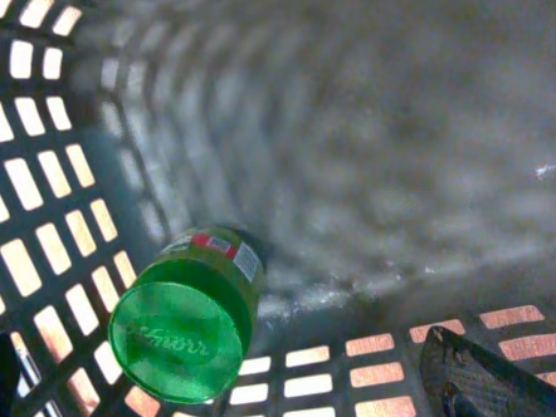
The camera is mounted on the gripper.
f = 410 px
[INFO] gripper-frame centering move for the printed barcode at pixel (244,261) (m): 0.012 to the right; 0.052 down
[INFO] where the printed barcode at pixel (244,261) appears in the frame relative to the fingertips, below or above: above
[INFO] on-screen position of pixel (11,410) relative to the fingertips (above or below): below
